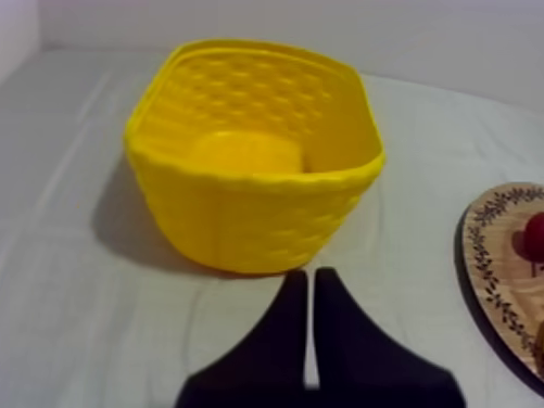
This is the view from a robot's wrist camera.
Query: What's the distance to the basket at (x=253, y=152) from the camera position?
A) 18.5 inches
B) 28.5 inches
Result: A) 18.5 inches
Query: depth of the board at (x=481, y=271)
A) 14.4 inches
B) 21.5 inches
C) 32.1 inches
D) 9.6 inches
Result: A) 14.4 inches
Query: More than 58 inches between the camera and the surface at (x=49, y=52)?
A) No
B) Yes
Result: A) No
Query: Find the depth of the surface at (x=182, y=239).
A) 12.9 inches
B) 6.7 inches
C) 24.7 inches
D) 47.3 inches
Result: A) 12.9 inches
Query: how much deeper in the frame is the surface at (x=80, y=46) than the surface at (x=330, y=118)
A) 3.7 inches
B) 5.9 inches
C) 2.3 inches
D) 9.3 inches
Result: D) 9.3 inches
